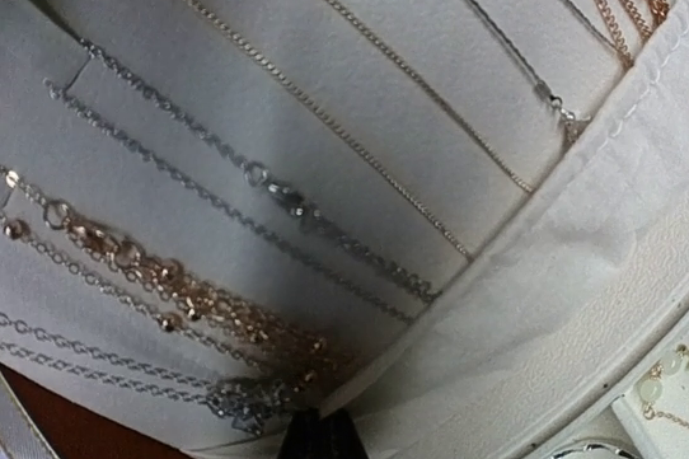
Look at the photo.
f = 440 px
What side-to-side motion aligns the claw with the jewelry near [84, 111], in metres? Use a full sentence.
Measured sideways from the fingers, the position of the jewelry near [84, 111] is 0.037 metres left.
